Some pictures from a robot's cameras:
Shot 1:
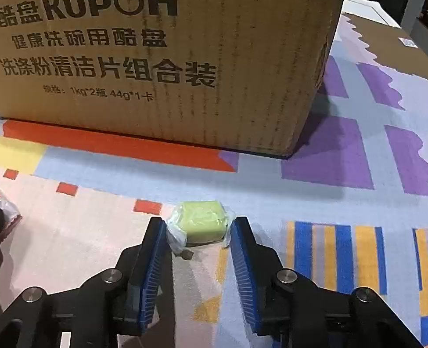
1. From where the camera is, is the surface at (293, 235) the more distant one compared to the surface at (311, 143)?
no
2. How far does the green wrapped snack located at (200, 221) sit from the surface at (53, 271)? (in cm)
approximately 7.7cm
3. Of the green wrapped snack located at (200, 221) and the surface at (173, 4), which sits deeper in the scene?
the green wrapped snack located at (200, 221)
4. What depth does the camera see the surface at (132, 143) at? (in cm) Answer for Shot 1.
approximately 15.7cm
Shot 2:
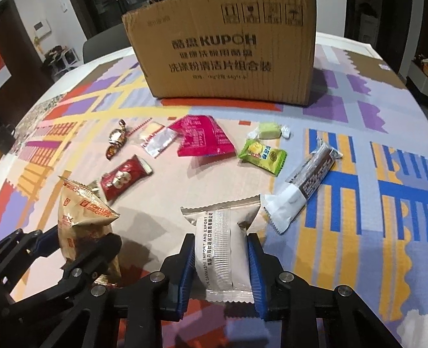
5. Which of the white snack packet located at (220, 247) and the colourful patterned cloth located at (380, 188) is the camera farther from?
the colourful patterned cloth
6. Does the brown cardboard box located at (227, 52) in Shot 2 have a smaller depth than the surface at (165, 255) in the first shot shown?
no
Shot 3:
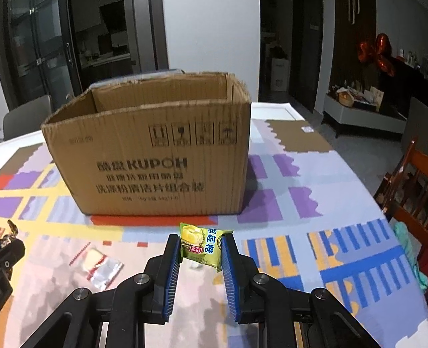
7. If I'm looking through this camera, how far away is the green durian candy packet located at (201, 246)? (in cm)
approximately 10.9cm
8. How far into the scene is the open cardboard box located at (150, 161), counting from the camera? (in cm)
approximately 20.0cm
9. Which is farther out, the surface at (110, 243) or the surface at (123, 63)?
the surface at (123, 63)
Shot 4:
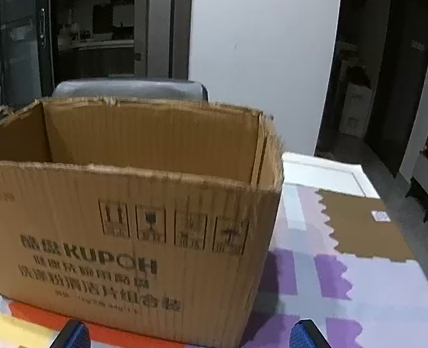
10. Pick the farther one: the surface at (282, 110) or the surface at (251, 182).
the surface at (282, 110)
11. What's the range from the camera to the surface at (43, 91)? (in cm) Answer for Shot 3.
approximately 118.0cm
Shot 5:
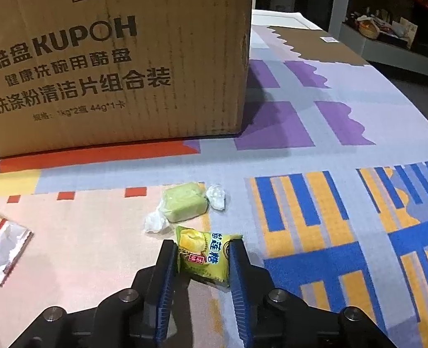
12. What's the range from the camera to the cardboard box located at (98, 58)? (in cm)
approximately 12.2cm
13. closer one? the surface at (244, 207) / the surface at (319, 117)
the surface at (244, 207)
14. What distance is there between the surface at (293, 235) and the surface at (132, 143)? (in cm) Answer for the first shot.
approximately 10.5cm
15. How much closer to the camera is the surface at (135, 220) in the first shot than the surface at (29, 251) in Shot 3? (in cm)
6.5cm
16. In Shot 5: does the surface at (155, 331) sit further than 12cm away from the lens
no
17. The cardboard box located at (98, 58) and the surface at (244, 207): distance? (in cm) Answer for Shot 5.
approximately 11.9cm
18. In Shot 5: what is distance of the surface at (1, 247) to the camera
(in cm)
approximately 11.3cm
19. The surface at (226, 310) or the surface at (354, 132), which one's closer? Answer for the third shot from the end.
the surface at (226, 310)
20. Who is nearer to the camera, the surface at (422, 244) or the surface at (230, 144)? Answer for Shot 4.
the surface at (230, 144)
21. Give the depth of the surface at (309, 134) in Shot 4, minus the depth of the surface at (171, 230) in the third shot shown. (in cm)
108.4cm
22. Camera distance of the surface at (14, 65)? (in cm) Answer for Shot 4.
approximately 139.1cm
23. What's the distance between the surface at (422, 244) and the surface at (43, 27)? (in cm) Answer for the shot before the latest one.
approximately 242.2cm
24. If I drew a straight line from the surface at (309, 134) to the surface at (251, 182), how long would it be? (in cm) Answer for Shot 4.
approximately 111.6cm
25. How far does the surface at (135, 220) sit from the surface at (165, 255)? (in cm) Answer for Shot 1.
approximately 2.4cm
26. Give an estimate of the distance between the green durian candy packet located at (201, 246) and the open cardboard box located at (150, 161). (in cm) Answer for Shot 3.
approximately 11.9cm
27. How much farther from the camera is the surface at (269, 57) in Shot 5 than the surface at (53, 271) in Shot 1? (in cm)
17.7cm
